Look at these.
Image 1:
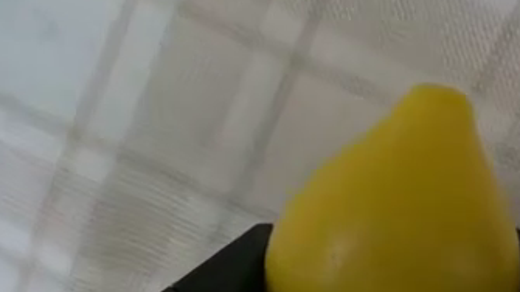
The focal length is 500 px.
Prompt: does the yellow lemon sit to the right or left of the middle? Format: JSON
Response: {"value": "right"}

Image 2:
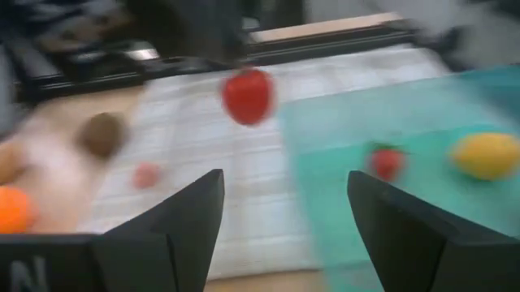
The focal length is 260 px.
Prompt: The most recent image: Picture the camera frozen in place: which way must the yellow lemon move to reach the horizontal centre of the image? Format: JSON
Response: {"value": "left"}

